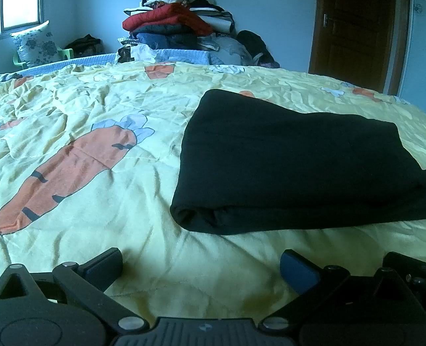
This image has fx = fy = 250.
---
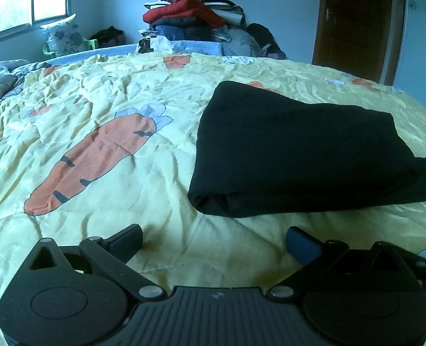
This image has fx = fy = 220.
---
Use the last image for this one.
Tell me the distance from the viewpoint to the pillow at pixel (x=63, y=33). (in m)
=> 1.49 m, roughly.
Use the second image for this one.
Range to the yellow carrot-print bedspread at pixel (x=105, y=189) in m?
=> About 0.19 m from the camera.
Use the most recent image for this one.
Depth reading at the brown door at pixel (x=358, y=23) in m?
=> It's roughly 1.61 m from the lens.
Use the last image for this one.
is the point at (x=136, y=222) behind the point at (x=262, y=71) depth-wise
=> no
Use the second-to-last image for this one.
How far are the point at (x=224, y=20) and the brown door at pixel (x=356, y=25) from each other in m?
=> Close to 1.32 m.
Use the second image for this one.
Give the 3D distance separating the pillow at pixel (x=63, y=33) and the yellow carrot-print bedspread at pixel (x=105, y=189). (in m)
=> That's roughly 2.32 m.
